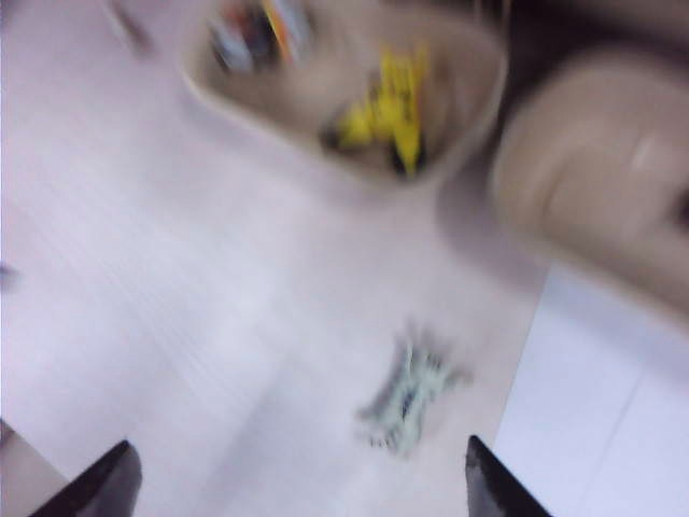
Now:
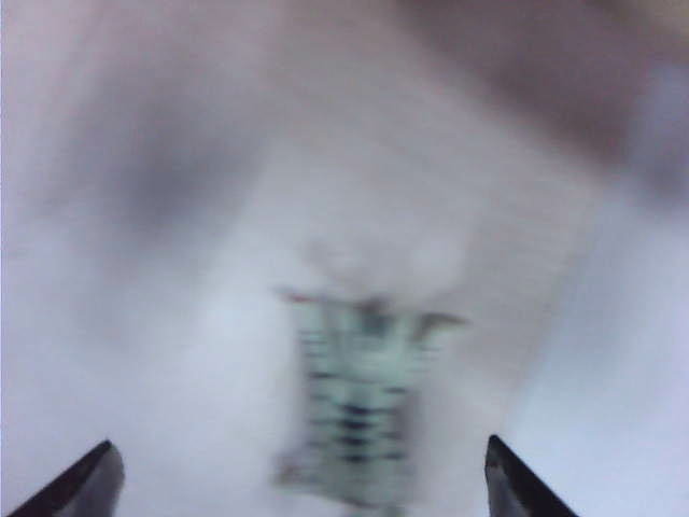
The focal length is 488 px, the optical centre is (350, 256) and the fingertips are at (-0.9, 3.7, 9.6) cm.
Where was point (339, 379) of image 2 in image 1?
[408, 382]
